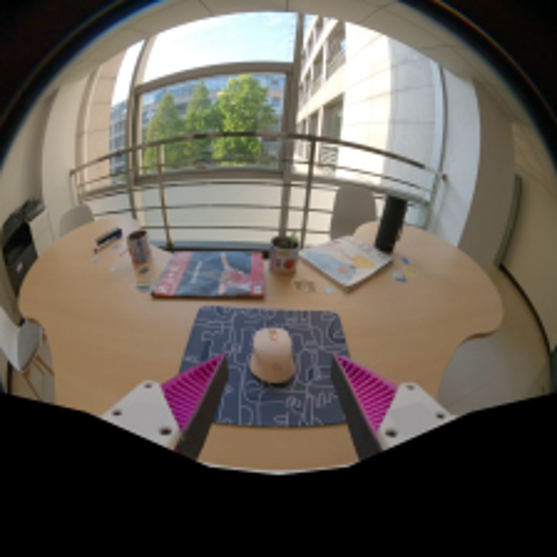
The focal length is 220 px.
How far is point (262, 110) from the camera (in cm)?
139.2
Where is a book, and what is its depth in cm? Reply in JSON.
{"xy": [187, 274], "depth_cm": 53.7}
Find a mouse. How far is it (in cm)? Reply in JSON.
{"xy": [272, 361], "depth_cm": 31.7}
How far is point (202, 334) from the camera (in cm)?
38.9
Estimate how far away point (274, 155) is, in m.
1.61
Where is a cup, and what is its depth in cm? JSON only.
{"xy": [138, 242], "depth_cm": 53.2}
